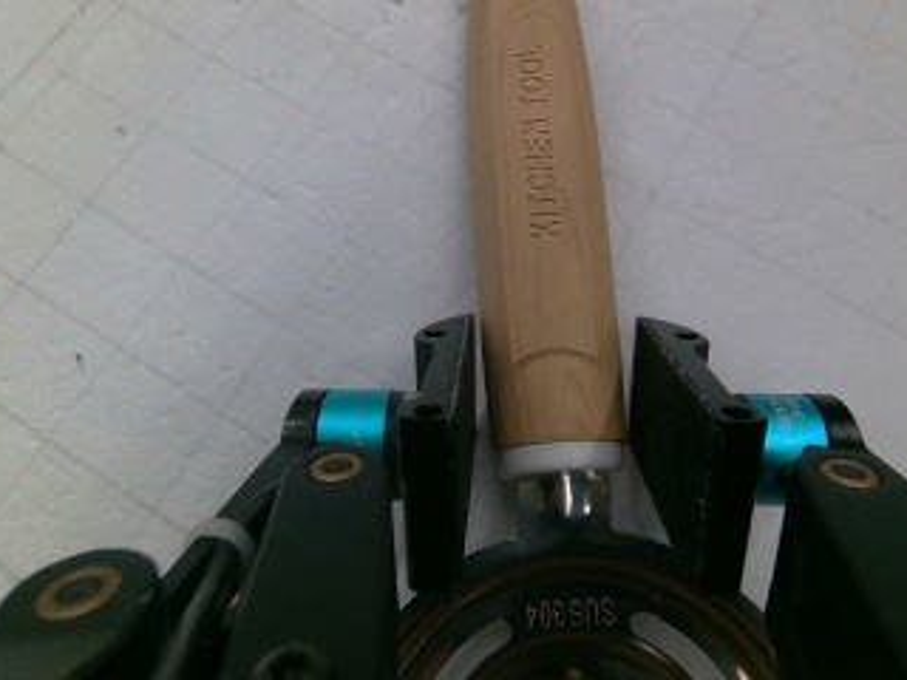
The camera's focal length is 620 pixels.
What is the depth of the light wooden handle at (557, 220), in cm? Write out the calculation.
Actual size ≈ 1.9 cm
Edge pixels: (476, 226), (604, 217)
Size in pixels = √((604 − 476)² + (226 − 217)²) = 128 px
Distance from the camera = focal length × actual size ÷ size in pixels = 620 × 1.9 ÷ 128 = 9.2 cm
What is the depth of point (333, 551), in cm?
5.5
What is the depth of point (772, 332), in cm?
11.6
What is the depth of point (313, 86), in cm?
12.7
